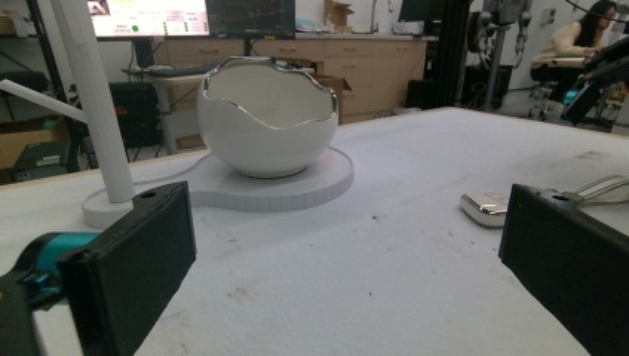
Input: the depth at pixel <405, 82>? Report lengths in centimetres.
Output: 332.7 cm
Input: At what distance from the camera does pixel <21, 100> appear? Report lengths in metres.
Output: 2.142 m
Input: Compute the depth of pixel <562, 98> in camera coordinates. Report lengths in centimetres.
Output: 326.3 cm
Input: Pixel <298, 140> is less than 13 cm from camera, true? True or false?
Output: false
